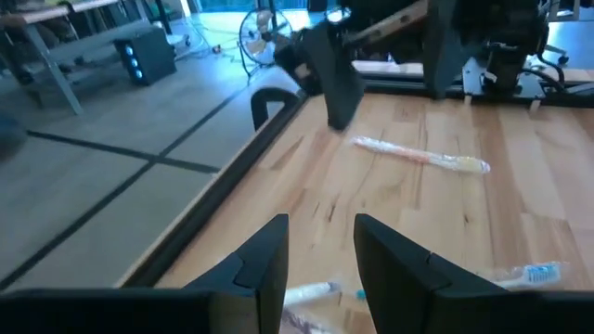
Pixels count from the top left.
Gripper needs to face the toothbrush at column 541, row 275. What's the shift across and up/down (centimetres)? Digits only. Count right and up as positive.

(21.3, -13.0)

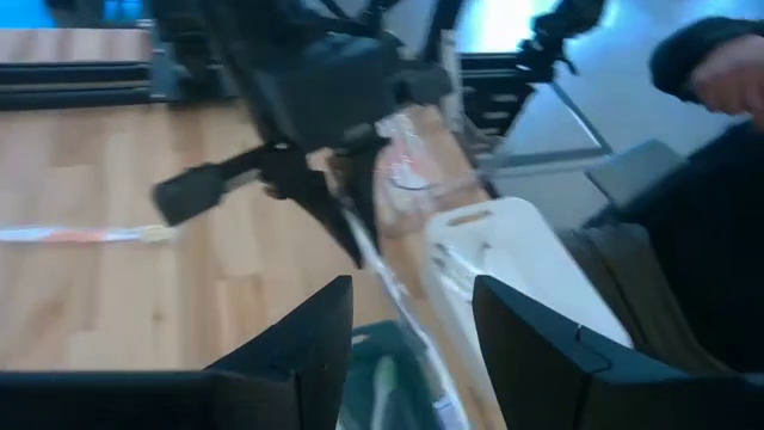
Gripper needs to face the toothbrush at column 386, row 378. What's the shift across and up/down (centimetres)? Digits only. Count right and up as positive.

(-0.9, -20.2)

